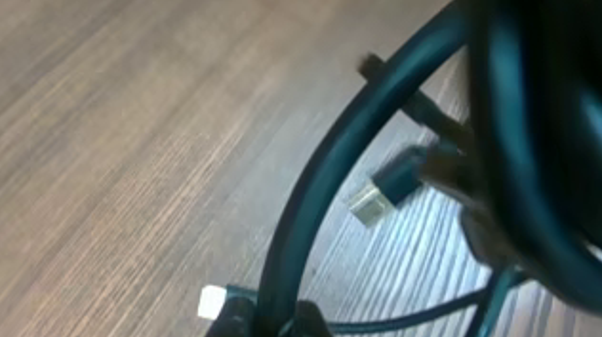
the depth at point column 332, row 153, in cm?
9.4 cm
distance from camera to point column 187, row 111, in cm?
46.7 cm
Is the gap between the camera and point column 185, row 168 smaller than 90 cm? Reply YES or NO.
YES
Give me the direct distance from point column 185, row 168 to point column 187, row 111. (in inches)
2.0 in
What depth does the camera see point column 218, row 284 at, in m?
0.397 m
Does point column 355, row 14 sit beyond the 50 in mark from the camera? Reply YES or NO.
NO
